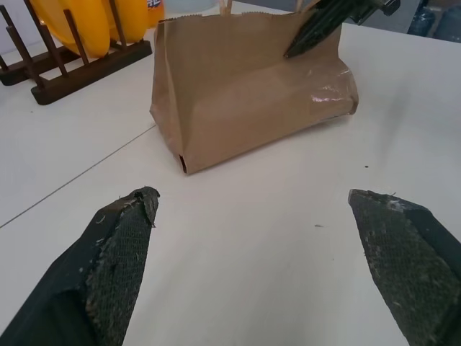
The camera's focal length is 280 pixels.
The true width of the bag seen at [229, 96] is 0.128 m.
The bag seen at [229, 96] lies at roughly 0.274 m from the camera.
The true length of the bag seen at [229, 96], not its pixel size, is 0.211 m.
